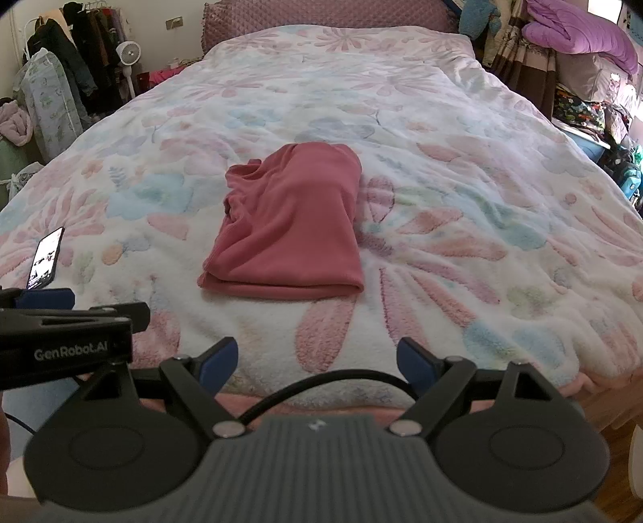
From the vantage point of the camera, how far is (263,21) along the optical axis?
5.188 ft

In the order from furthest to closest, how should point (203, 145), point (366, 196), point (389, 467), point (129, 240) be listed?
point (203, 145)
point (366, 196)
point (129, 240)
point (389, 467)

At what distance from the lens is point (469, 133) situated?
24.29 inches

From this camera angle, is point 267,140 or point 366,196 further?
point 267,140

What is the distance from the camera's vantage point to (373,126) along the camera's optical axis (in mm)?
635

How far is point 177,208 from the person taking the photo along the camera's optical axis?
443 mm

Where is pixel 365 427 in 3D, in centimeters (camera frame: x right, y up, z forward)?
(1.0, -3.2, 5.6)

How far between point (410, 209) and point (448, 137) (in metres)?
0.325

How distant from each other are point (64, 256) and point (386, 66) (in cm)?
138.8

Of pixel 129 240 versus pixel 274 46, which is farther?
pixel 274 46

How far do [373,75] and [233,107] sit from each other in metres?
0.584

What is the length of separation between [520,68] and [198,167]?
1.945m

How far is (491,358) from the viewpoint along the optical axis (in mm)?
251

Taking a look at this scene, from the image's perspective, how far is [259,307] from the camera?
303 mm

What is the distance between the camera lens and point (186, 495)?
0.117 ft

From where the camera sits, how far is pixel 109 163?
1.925 feet

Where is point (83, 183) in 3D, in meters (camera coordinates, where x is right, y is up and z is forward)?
(-0.563, 0.211, 0.543)

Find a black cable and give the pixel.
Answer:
(321, 381)
